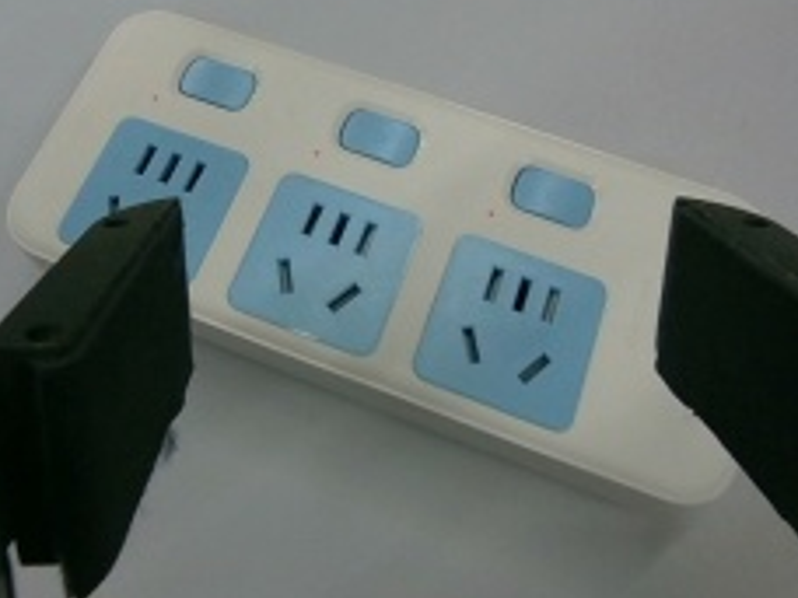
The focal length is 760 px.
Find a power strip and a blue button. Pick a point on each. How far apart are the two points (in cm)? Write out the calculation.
Power strip: at (428, 246), depth ~ 16.9 cm
Blue button: at (376, 134), depth ~ 18.0 cm
Gap across the image ~ 2.8 cm
Depth gap = 18.0 - 16.9 = 1.1 cm
Distance = sqrt(gap across the image**2 + depth gap**2) = sqrt(2.8**2 + 1.1**2) = 3.0 cm
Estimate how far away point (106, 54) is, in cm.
19.0
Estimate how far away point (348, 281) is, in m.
0.166
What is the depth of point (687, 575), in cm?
16.9
